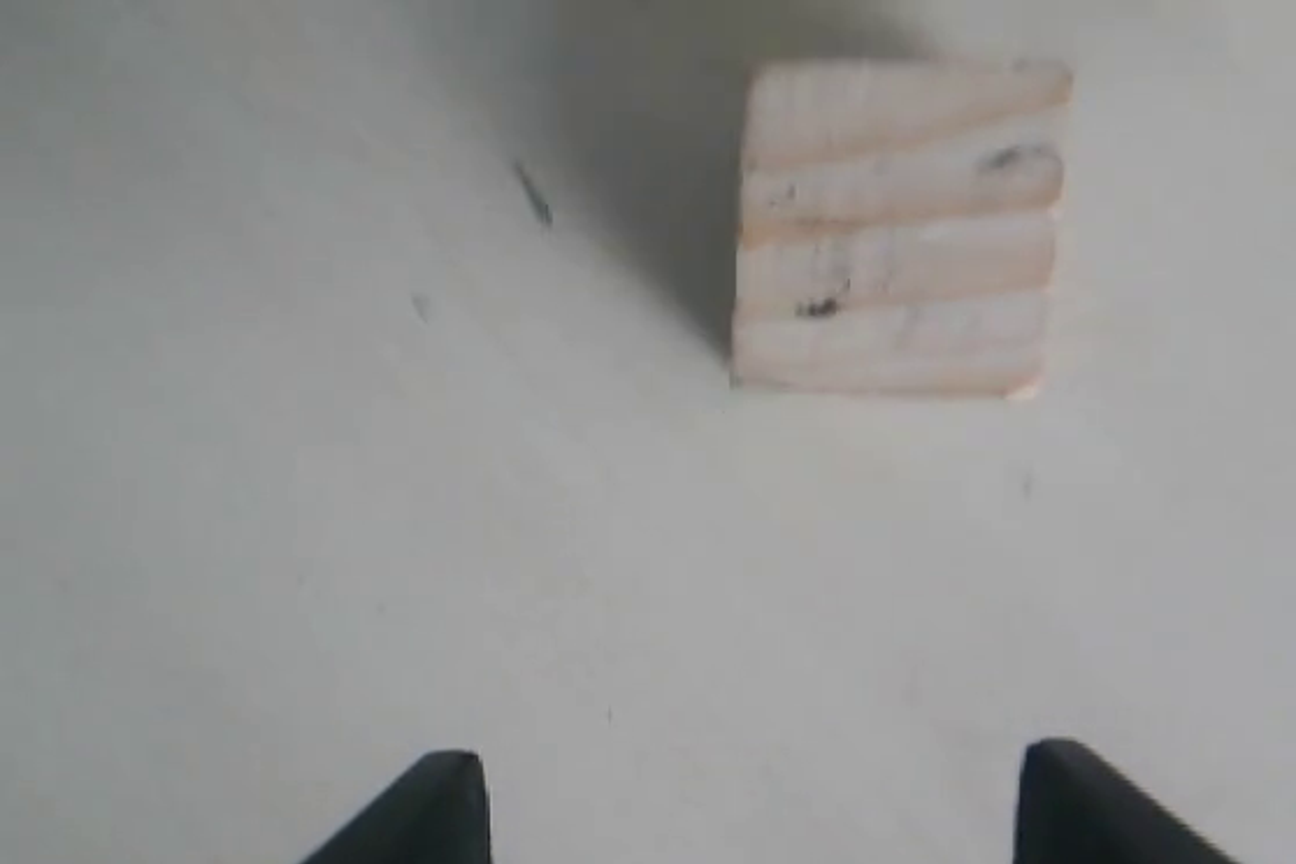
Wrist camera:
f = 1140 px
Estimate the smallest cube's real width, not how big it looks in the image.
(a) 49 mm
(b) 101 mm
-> (a) 49 mm
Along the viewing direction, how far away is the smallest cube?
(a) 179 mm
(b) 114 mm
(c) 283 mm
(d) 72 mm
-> (a) 179 mm
